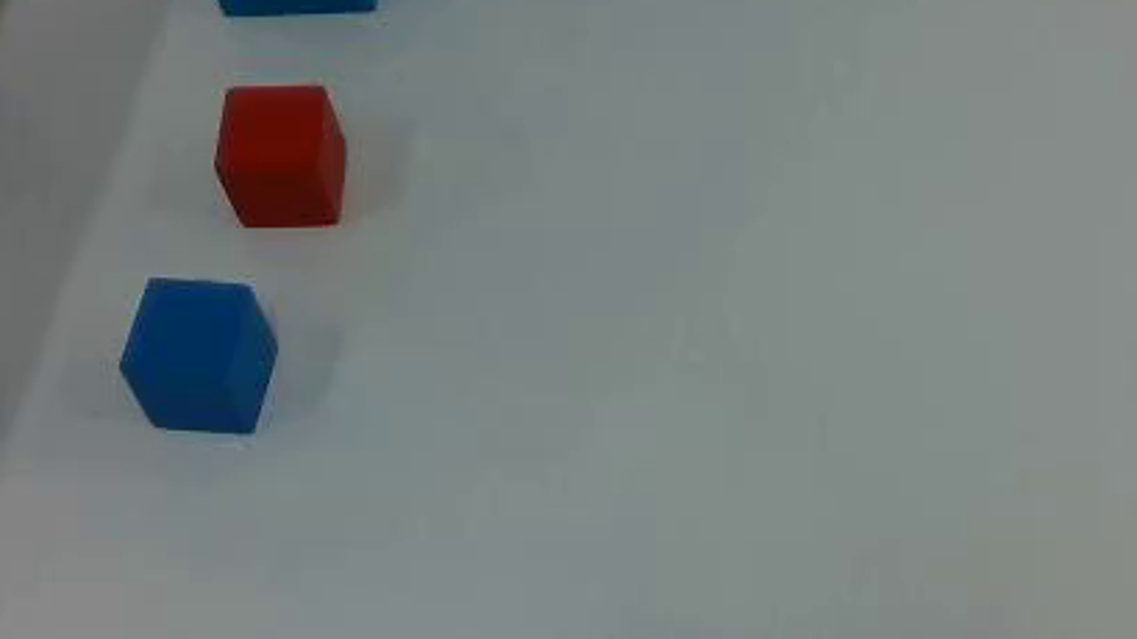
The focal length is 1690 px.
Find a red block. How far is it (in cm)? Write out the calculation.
Position in the image: (282, 148)
Endpoints: (282, 87), (282, 226)
Apparent span = 226 - 87 = 139 px
Real span: about 4.0 cm
Depth = focal length * real span / apparent span = 1690 * 4.0 / 139 = 48.6 cm
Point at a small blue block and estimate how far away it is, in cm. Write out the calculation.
Position in the image: (201, 348)
Endpoints: (193, 428), (204, 281)
Apparent span = sqrt((204 - 193)^2 + (428 - 281)^2) = 147 px
Real span: about 4.0 cm
Depth = focal length * real span / apparent span = 1690 * 4.0 / 147 = 46.0 cm
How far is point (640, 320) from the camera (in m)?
0.47
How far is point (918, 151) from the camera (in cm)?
49.8
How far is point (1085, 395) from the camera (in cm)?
45.3
